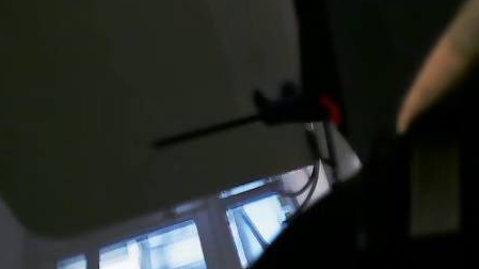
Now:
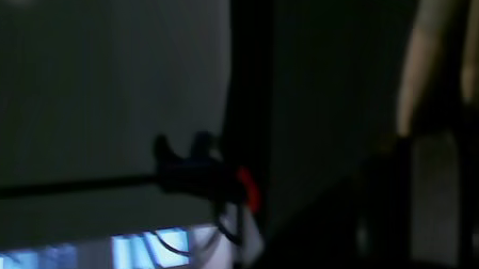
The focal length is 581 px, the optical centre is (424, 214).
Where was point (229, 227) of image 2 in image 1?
[323, 151]
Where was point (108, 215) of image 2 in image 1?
[230, 162]
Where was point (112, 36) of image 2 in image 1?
[208, 15]
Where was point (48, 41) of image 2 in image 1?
[165, 28]
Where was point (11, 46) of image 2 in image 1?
[141, 38]
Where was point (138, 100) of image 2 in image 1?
[235, 63]
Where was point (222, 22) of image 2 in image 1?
out of view
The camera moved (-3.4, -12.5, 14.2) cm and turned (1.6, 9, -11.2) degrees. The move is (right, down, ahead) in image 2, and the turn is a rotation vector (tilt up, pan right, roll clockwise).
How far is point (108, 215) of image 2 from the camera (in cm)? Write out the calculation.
Same point in image 1: (230, 162)
Lens distortion: small
Without the rotation = (230, 162) rotated by (-1.6, -9, 11.2) degrees = (137, 127)
Parallax in y = 127 - 215 = -88 px
Pixels from centre = 127 - 214 = -87 px
Depth = (focal length · move down - pixels from centre · move ahead) / parallax = (581 · (-12.5) - (-87) · 14.2) / (-88) = (-7262.5 - (-1235.4)) / (-88) = -6027.1 / (-88) = 68.5 cm
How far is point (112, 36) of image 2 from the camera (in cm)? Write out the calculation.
Same point in image 1: (208, 15)
Lens distortion: small
Without the rotation = (208, 15) rotated by (-1.6, -9, 11.2) degrees = (146, -30)
Parallax in y = -30 - 36 = -66 px
Pixels from centre = -30 - 214 = -244 px
Depth = (focal length · move down - pixels from centre · move ahead) / parallax = (581 · (-12.5) - (-244) · 14.2) / (-66) = (-7262.5 - (-3464.8)) / (-66) = -3797.7 / (-66) = 57.5 cm
